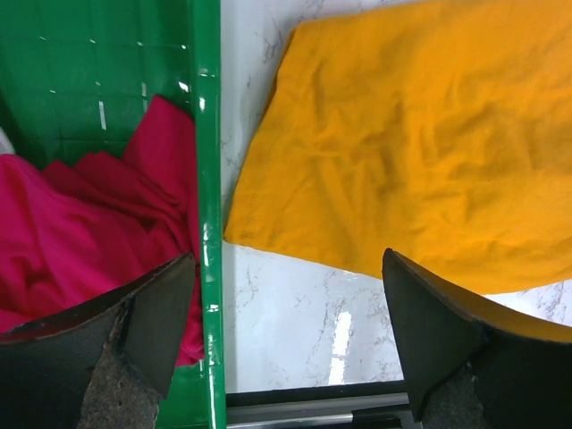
Report the depth value at the surface at <559, 329>. Give it in m. Number only.
0.070
Work out how far the surface at <336, 362> is from the camera's viewpoint. Give it in m. Number only.
0.313
At what distance from the camera does the surface at <229, 116> appear? Give it in m. Number only.
0.224
What is the distance between the surface at <240, 155> and the surface at <494, 153>, measured point to point? Give it in m. Number only.
0.180
What distance separates the surface at <212, 173> from the camera? Give it in m. Number only.
0.173
What's the straight distance from the surface at <559, 329> over to the surface at <229, 116>? Give it in m. Number only.
0.200
What depth would a depth sensor at the camera report for the surface at <240, 155>? Give it in m. Number only.
0.234
how far away is the surface at <494, 153> from the camera in this shot
Give it in m. Number only.
0.250
